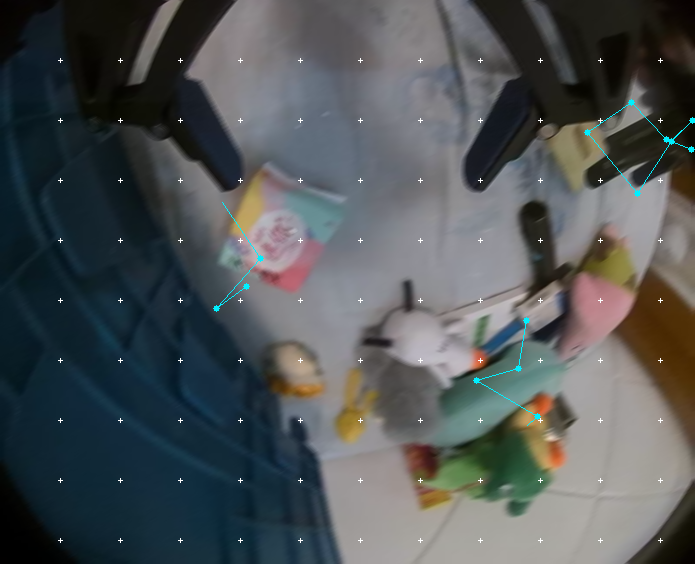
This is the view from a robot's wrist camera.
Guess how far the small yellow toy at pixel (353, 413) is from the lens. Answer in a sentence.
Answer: Along the camera's viewing axis, the small yellow toy at pixel (353, 413) is 38.9 cm out.
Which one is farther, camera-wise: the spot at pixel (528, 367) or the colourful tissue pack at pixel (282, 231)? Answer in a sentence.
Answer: As for the spot at pixel (528, 367) and the colourful tissue pack at pixel (282, 231), the farther away is the spot at pixel (528, 367).
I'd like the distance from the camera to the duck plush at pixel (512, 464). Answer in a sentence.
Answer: The depth at the duck plush at pixel (512, 464) is 20.1 cm.
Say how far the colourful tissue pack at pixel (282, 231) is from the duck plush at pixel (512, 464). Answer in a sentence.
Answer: Between the colourful tissue pack at pixel (282, 231) and the duck plush at pixel (512, 464), the distance is 34.3 cm.
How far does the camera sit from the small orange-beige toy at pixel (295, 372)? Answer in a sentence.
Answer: The image puts the small orange-beige toy at pixel (295, 372) at a depth of 29.2 cm.
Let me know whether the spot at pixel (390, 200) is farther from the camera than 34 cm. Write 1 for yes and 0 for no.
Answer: 0
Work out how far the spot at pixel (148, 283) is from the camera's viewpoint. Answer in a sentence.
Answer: The depth of the spot at pixel (148, 283) is 11.4 cm.
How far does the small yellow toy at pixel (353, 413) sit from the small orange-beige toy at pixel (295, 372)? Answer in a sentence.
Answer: The vector from the small orange-beige toy at pixel (295, 372) to the small yellow toy at pixel (353, 413) has a length of 16.6 cm.
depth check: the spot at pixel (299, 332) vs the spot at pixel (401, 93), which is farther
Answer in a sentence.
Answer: Between the spot at pixel (299, 332) and the spot at pixel (401, 93), the object deeper in the scene is the spot at pixel (299, 332).
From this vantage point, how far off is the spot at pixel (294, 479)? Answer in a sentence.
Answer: Looking through the camera, the spot at pixel (294, 479) is about 17.6 cm away.
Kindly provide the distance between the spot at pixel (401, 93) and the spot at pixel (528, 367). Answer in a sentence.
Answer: The direct distance between the spot at pixel (401, 93) and the spot at pixel (528, 367) works out to 34.9 cm.
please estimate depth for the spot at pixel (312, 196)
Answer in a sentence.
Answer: From the lens, the spot at pixel (312, 196) is about 18.7 cm away.
